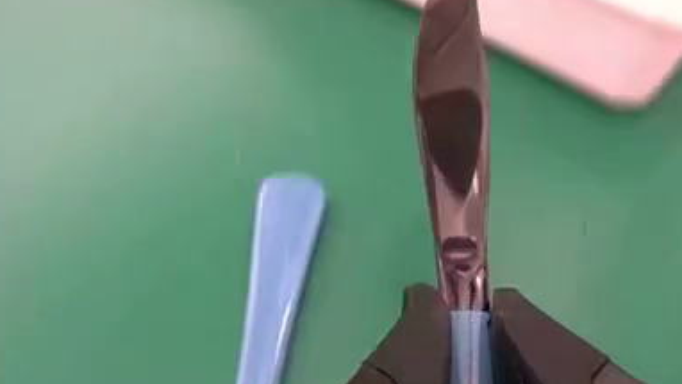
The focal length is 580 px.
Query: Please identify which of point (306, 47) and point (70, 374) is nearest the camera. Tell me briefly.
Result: Point (70, 374) is closest.
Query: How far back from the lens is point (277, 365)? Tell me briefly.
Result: Somewhere near 15.0 centimeters.
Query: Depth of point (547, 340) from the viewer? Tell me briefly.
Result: 7.8 centimeters, roughly.
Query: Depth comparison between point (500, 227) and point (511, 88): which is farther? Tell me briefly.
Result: Point (511, 88) lies farther out.
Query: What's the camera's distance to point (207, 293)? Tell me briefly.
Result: Roughly 16.9 centimeters.
